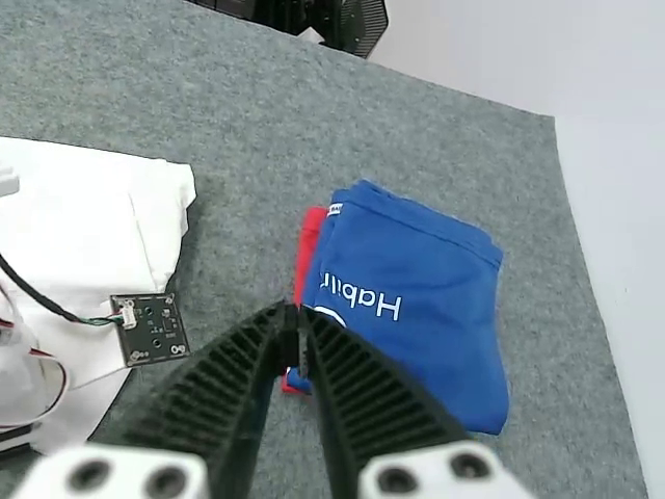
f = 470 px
[request] Please report the distance between the lens and the folded blue shirt @ (416, 291).
[A] 40 centimeters [B] 67 centimeters
[reply] A
[request] Please report the distance between the lens and the spot at pixel (87, 136).
[A] 40 centimeters [B] 78 centimeters
[reply] A
[request] Please report the distance between the lens and the spot at pixel (433, 146).
[A] 27 centimeters [B] 13 centimeters [C] 56 centimeters [D] 6 centimeters
[reply] C
